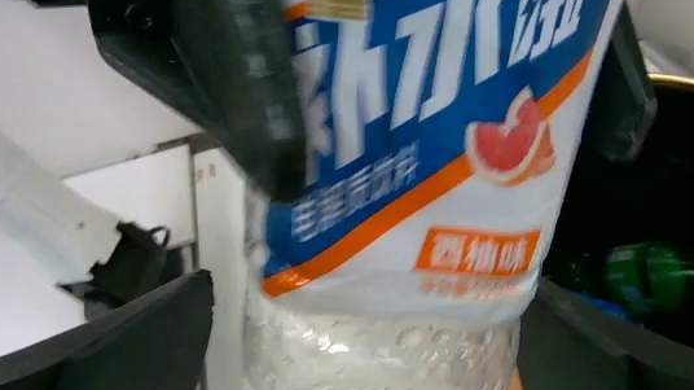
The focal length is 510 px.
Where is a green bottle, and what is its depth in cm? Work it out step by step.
Pixel: (651, 277)
Opposite edges: (672, 246), (681, 309)
Size in the image = sqrt((681 - 672)**2 + (309 - 246)**2) = 64 px
Actual size ~ 5.0 cm
Distance from the camera = focal length * actual size / size in the image = 510 * 5.0 / 64 = 39.8 cm
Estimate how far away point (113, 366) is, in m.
0.094
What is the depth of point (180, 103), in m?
0.099
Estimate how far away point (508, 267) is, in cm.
10.0
